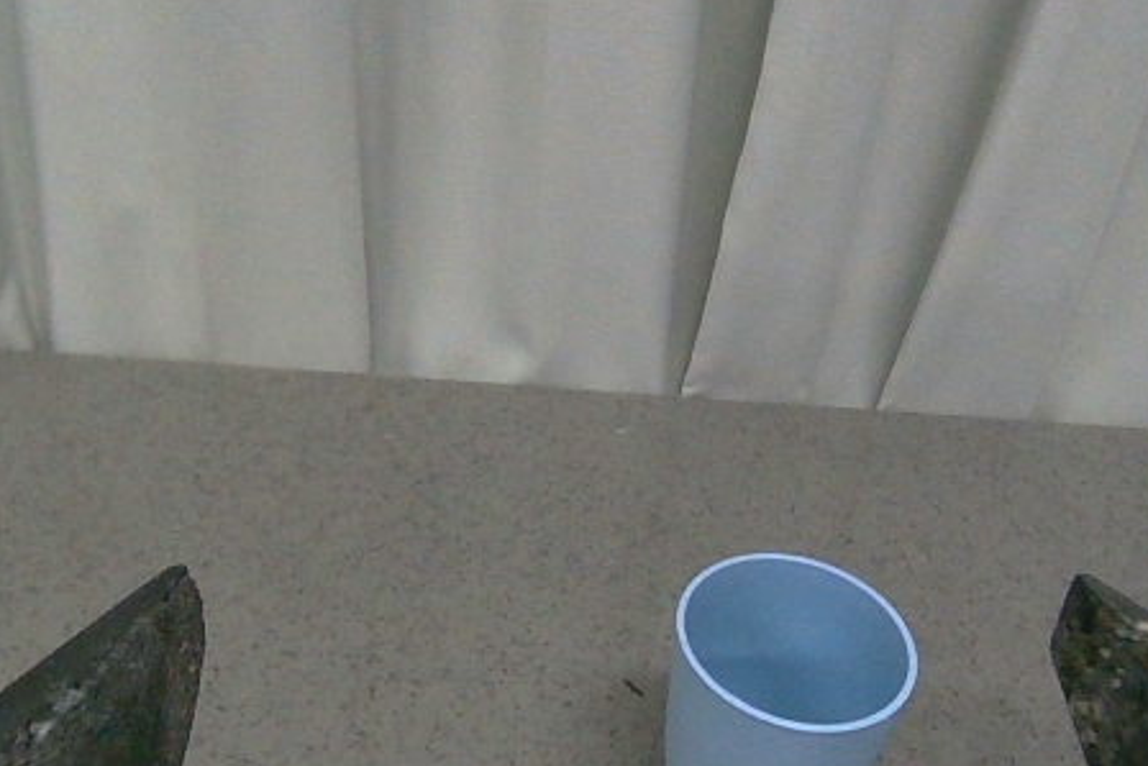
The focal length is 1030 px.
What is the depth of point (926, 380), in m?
0.637
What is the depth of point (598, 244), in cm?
59.6
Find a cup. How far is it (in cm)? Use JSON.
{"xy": [793, 677], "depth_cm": 39.1}
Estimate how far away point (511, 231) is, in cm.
60.3
